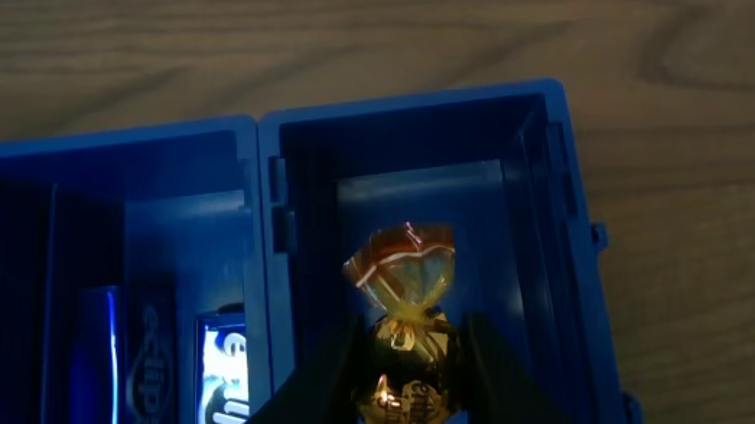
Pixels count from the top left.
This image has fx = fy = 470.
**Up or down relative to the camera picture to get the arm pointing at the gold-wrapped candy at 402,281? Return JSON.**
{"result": "up"}

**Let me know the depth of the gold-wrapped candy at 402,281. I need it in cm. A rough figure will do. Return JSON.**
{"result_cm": 9}

